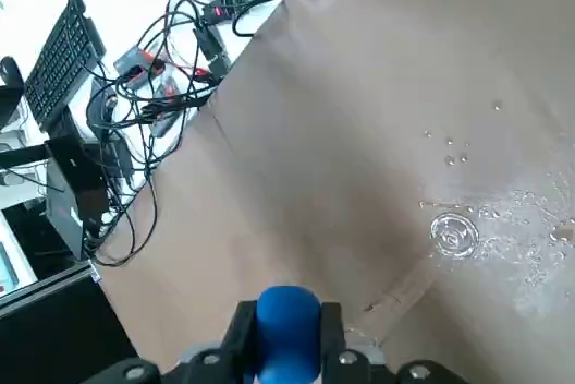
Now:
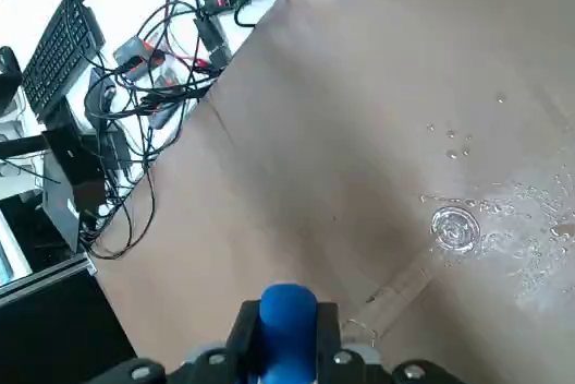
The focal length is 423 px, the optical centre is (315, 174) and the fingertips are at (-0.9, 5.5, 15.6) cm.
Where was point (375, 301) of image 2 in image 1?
[373, 310]
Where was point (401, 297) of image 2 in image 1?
[401, 303]
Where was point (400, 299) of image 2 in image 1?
[399, 306]
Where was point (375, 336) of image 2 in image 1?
[374, 344]
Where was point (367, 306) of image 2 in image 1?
[365, 314]
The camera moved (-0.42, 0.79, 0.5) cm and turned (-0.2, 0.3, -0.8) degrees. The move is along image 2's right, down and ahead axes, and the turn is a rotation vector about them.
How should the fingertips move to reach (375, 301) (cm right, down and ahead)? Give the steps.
In image 1: (373, 310)
Lens distortion: small
With the camera's turn undone = (373, 310) rotated by (0.2, -0.3, 0.8) degrees = (369, 309)
Disparity in y = 309 − 301 = 8 px, too small to triangulate
Estimated depth ≈ 37.7 cm
Right of the camera = (x − centre x) × depth ÷ focal length = (375 − 315) × 37.7 ÷ 423 = 5.3 cm
Down from the camera = (y − centre y) × depth ÷ focal length = (301 − 174) × 37.7 ÷ 423 = 11.3 cm
Offset = (right, down, depth) − fingertips = (5.3, 11.3, 37.7) − (-0.9, 5.5, 15.6) = (6.2, 5.8, 22.1) cm
Between the fingers? no
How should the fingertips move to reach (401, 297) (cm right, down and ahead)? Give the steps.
In image 1: (401, 303)
Lens distortion: small
With the camera's turn undone = (401, 303) rotated by (0.2, -0.3, 0.8) degrees = (397, 302)
Disparity in y = 302 − 297 = 5 px, too small to triangulate
Estimated depth ≈ 39.4 cm
Right of the camera = (x − centre x) × depth ÷ focal length = (401 − 315) × 39.4 ÷ 423 = 8.0 cm
Down from the camera = (y − centre y) × depth ÷ focal length = (297 − 174) × 39.4 ÷ 423 = 11.5 cm
Offset = (right, down, depth) − fingertips = (8.0, 11.5, 39.4) − (-0.9, 5.5, 15.6) = (8.9, 6.0, 23.8) cm
Between the fingers? no
